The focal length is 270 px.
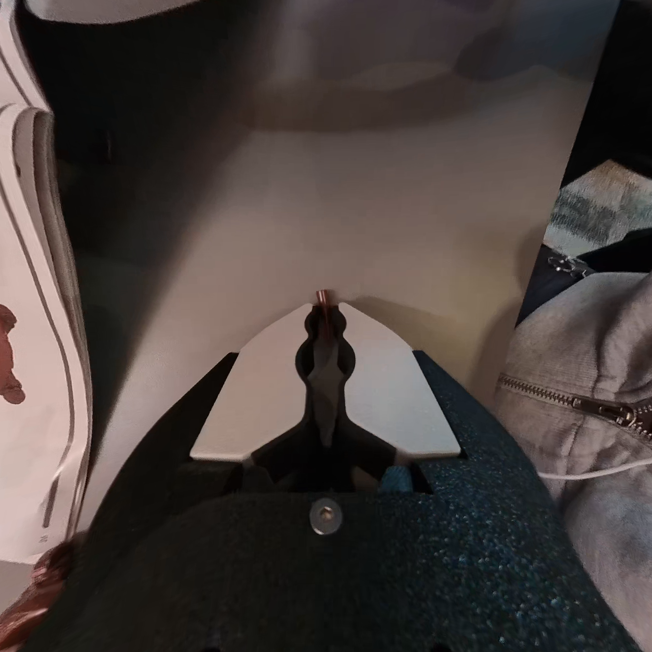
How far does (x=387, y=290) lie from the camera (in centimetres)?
15.2

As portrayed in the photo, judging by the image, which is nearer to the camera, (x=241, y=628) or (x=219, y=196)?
(x=241, y=628)

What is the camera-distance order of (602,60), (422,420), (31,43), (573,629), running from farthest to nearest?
(602,60), (31,43), (422,420), (573,629)

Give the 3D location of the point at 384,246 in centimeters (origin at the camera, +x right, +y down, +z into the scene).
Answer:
(3.2, -4.4, 15.1)

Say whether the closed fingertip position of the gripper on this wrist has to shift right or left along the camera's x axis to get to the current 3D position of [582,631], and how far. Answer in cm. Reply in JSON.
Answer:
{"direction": "right", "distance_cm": 3.5}

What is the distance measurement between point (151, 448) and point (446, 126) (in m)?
0.201

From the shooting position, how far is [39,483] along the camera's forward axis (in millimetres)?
132

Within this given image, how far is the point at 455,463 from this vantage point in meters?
0.062

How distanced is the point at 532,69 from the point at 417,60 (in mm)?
70

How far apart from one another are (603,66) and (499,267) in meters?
0.199

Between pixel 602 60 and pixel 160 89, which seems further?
pixel 602 60

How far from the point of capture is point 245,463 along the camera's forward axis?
0.206ft

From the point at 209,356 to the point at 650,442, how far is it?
0.781ft

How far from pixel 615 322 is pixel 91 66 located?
326 mm

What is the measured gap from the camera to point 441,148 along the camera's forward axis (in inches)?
6.07

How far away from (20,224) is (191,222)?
0.204 ft

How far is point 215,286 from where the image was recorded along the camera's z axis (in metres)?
0.142

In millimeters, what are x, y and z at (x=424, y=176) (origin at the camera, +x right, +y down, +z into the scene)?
(55, -84, 153)

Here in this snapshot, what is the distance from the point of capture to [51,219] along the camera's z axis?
94 mm

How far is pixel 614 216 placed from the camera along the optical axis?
3.122ft

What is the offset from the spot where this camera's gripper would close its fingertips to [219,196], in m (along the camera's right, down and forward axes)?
(-0.055, -0.058, -0.002)

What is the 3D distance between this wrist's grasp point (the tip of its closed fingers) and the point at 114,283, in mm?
107

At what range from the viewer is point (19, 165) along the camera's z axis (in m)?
0.084

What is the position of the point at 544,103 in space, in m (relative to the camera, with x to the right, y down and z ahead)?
(0.128, -0.131, 0.161)

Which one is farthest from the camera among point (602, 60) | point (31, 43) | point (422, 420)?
point (602, 60)

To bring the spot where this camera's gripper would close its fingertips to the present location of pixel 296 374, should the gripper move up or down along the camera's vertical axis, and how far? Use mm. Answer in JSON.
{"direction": "down", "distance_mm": 24}
